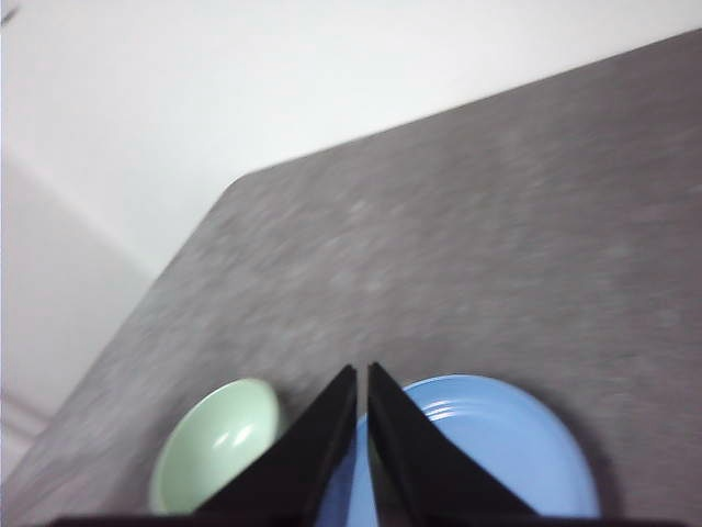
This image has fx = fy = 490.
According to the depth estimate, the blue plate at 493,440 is 37 cm from the camera.
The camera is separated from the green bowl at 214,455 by 49 cm.
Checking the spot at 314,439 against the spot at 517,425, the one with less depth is the spot at 314,439.
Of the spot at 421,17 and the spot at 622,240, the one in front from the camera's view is the spot at 622,240.
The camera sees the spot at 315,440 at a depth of 8 cm.
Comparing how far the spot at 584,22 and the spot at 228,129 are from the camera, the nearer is the spot at 584,22.
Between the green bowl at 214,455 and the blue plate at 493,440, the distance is 28 cm.
